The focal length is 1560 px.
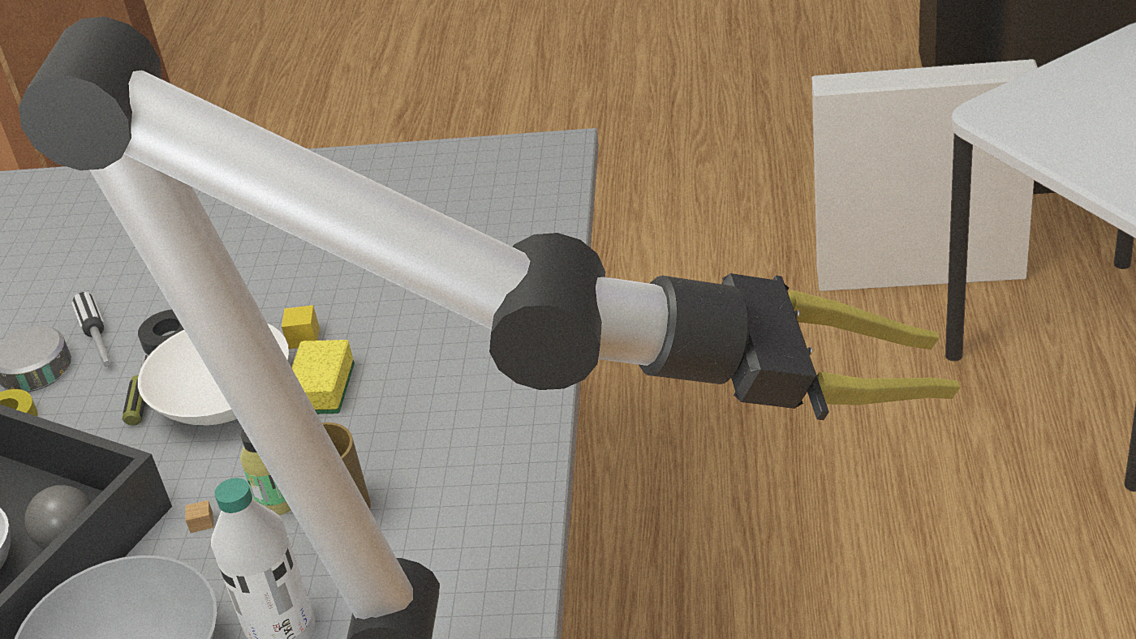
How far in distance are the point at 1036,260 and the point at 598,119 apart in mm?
978

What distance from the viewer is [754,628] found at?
2.164 meters

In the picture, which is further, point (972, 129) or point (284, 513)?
point (972, 129)

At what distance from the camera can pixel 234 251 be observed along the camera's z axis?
6.424ft

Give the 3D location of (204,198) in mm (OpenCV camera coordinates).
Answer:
(-479, -160, 2064)

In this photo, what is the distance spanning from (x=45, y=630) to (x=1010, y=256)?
1773 mm

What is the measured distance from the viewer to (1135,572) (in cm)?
216.1

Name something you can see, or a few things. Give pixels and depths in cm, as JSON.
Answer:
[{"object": "screwdriver", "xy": [134, 401], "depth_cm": 171.5}, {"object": "ball", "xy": [53, 512], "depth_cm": 152.9}]

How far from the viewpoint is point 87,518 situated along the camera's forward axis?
1.499 m

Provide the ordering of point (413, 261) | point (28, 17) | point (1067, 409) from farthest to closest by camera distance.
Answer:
point (28, 17), point (1067, 409), point (413, 261)

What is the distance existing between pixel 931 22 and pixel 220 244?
2278mm

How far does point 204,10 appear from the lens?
388.9cm

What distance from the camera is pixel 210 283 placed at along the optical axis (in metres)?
1.048

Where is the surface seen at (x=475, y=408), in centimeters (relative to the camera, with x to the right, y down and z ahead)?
(-9.8, 9.5, 167.1)

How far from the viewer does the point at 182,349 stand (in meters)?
1.760

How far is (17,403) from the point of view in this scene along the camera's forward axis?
1.750m

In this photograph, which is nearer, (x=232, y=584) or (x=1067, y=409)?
(x=232, y=584)
